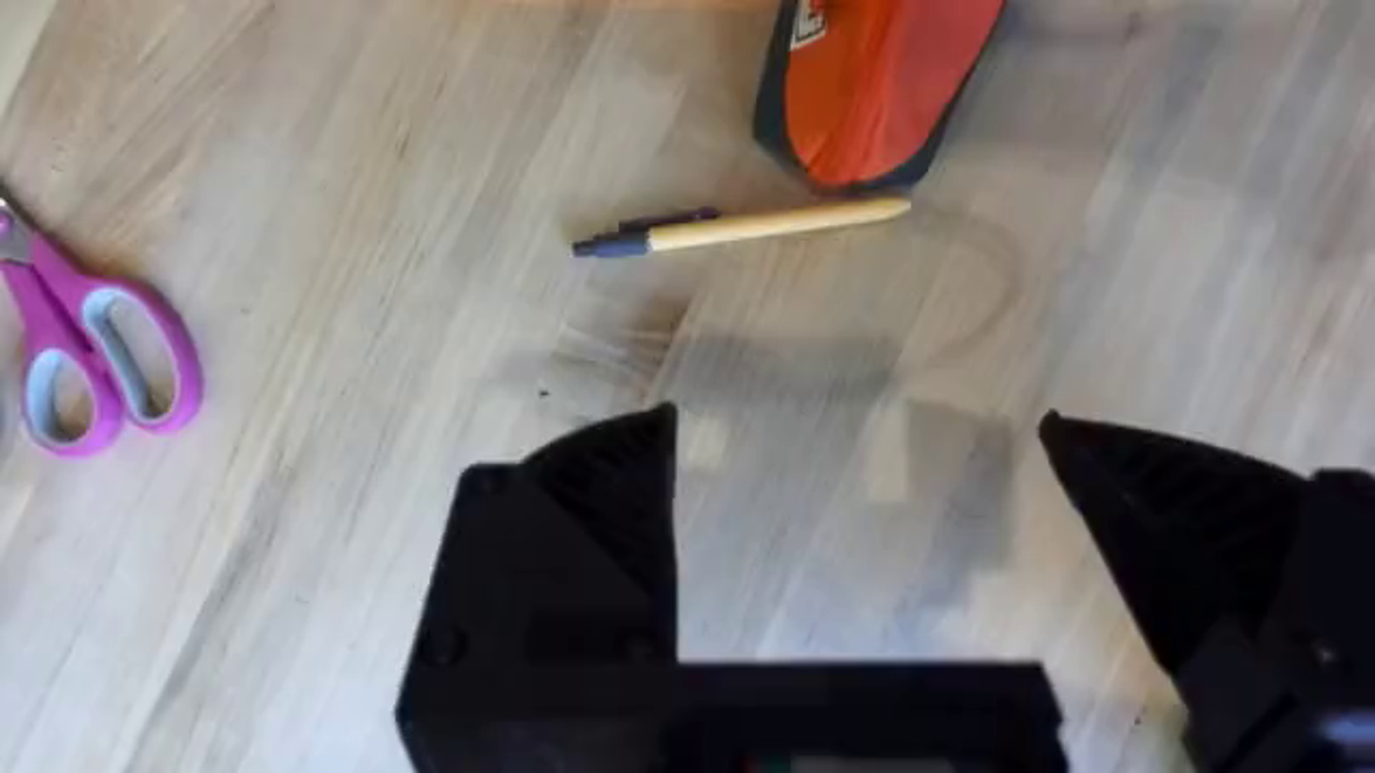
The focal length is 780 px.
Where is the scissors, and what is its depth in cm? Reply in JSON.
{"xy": [97, 353], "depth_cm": 34.3}
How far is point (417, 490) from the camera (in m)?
0.34
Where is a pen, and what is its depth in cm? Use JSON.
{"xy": [740, 226], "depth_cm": 33.6}
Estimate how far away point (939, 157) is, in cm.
34.3
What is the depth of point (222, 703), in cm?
34.2
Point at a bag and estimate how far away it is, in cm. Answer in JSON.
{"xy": [881, 86], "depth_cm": 27.2}
